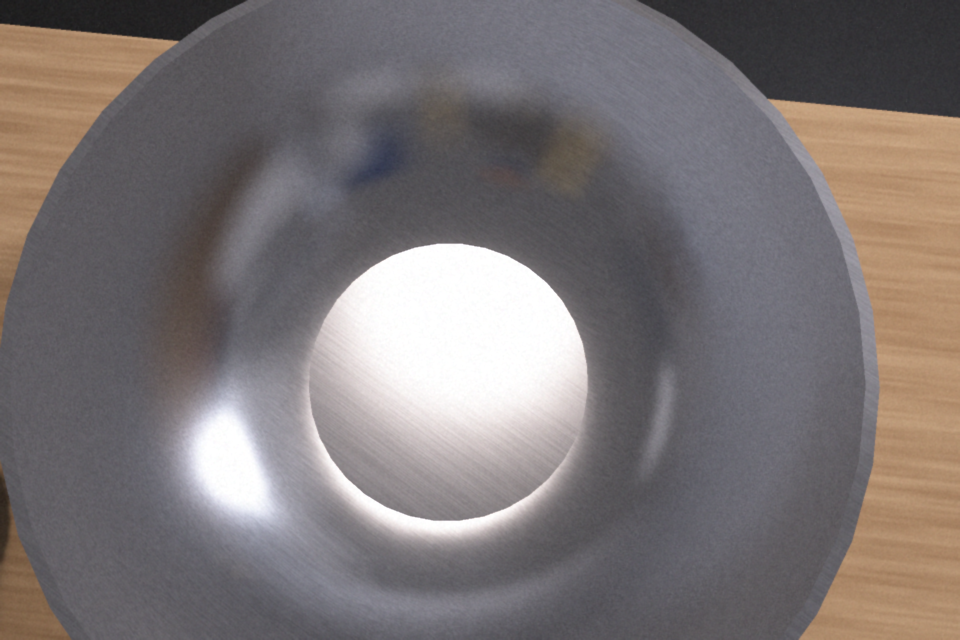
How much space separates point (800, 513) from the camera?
0.179 metres

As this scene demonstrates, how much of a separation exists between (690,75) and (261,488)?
15.2 centimetres

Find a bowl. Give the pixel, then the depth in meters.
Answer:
[438, 338], 0.231 meters

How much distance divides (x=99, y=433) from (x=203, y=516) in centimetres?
3.3

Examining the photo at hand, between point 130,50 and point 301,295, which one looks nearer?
point 301,295

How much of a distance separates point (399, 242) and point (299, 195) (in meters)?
0.031

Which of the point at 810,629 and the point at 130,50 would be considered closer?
the point at 810,629

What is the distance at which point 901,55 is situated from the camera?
3.920 feet

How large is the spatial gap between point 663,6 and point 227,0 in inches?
25.89

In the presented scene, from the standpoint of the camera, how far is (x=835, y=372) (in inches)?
7.12

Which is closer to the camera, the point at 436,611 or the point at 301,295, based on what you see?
the point at 436,611

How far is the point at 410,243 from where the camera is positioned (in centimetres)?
23.6

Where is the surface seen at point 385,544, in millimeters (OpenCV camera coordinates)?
(-26, 61, 218)

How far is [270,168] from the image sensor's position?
22.0 centimetres

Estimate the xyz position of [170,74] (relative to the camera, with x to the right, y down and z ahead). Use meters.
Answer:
(-0.073, -0.058, 0.190)

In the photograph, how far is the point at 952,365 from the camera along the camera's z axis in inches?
9.19

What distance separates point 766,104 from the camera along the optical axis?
185 mm

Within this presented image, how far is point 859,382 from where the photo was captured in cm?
17.4
